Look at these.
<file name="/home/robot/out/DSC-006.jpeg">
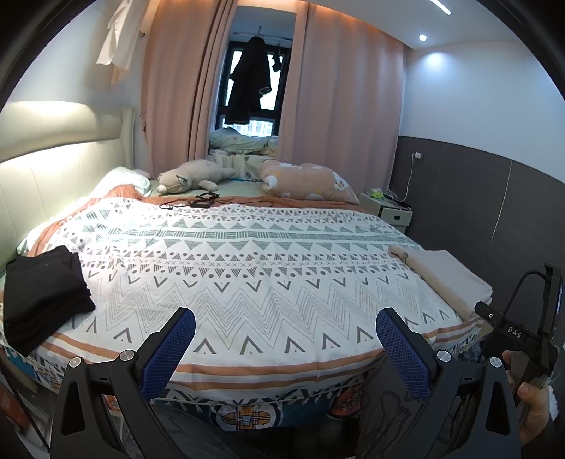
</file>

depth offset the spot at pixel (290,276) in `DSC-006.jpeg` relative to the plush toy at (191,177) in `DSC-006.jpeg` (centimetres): -72.0
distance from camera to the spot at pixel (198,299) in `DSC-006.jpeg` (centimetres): 43.8
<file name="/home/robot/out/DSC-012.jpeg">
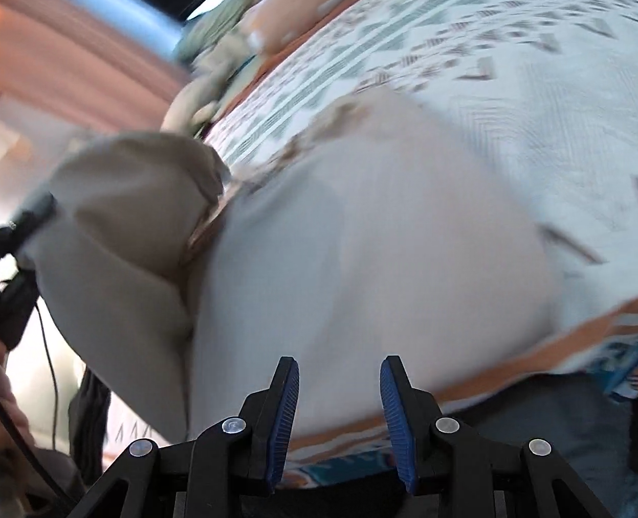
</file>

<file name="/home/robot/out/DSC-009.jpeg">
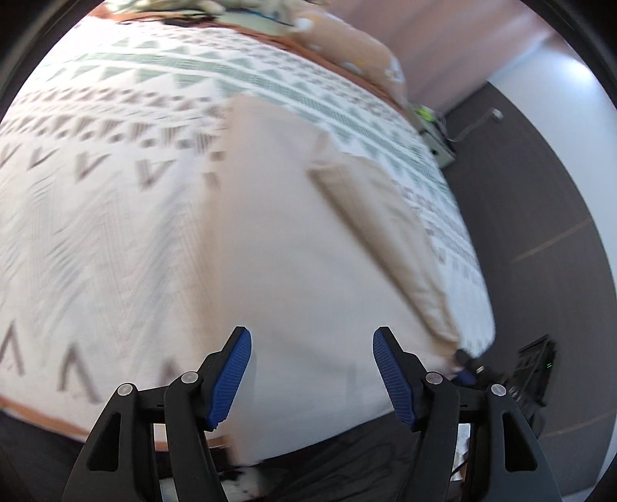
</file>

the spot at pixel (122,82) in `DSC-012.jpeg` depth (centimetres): 133.4
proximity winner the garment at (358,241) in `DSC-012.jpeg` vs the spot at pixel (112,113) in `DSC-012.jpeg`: garment at (358,241) in `DSC-012.jpeg`
